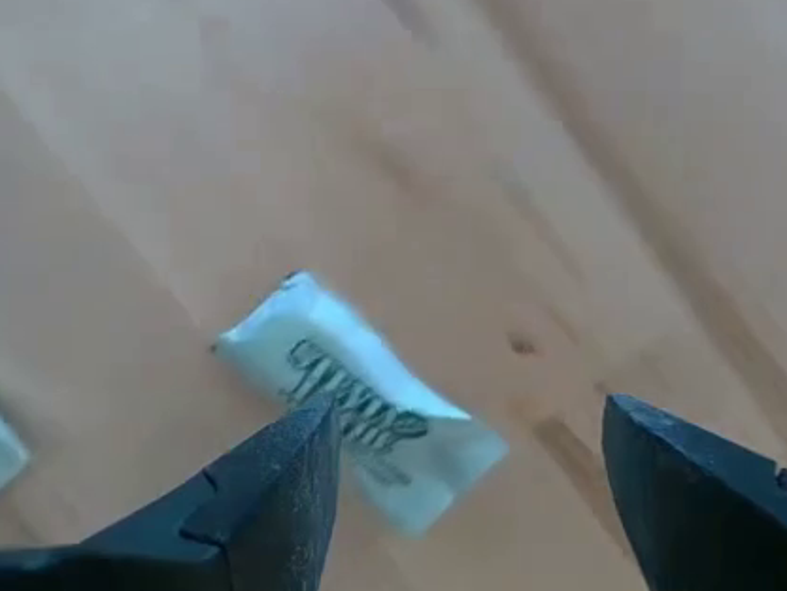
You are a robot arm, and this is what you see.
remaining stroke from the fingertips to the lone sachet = 18 mm.
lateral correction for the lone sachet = Left by 21 mm.
